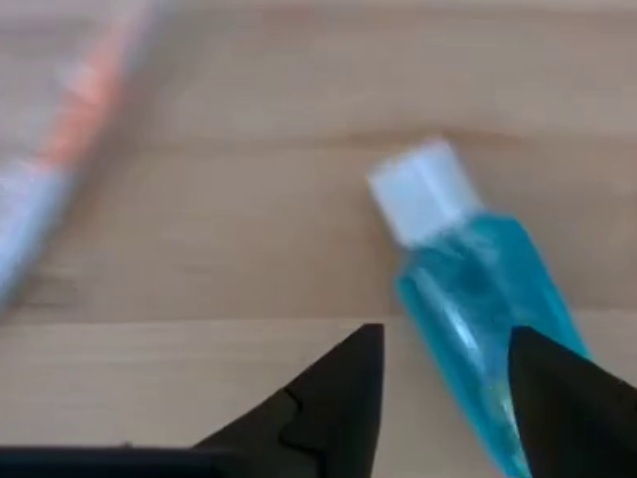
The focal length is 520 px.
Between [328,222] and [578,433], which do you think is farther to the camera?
[328,222]

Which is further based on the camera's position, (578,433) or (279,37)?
(279,37)

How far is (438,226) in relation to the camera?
0.12m

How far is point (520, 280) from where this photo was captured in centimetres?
12.0

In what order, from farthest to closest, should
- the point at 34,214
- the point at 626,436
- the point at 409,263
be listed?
the point at 34,214
the point at 409,263
the point at 626,436

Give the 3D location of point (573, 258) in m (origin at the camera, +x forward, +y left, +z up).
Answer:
(0.136, -0.071, -0.005)

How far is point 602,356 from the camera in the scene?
0.14m

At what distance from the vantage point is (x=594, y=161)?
5.27 inches

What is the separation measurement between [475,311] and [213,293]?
0.07m

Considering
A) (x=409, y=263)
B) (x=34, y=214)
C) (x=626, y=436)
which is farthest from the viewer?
(x=34, y=214)

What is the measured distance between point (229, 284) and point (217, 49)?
0.06 m

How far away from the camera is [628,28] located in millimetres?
130

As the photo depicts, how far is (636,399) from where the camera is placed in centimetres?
6.5

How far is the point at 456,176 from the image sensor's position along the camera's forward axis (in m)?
0.12

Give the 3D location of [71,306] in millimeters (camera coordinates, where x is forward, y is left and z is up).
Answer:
(149, 65, -18)

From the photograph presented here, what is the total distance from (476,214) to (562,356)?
0.153 feet

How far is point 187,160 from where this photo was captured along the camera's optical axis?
144 mm

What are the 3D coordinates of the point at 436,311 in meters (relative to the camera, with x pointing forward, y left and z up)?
(0.123, -0.029, -0.018)

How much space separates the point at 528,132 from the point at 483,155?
0.54 inches

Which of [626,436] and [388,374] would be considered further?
[388,374]

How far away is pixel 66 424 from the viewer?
0.15 metres

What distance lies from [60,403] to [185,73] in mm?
95

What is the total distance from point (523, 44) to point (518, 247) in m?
0.06
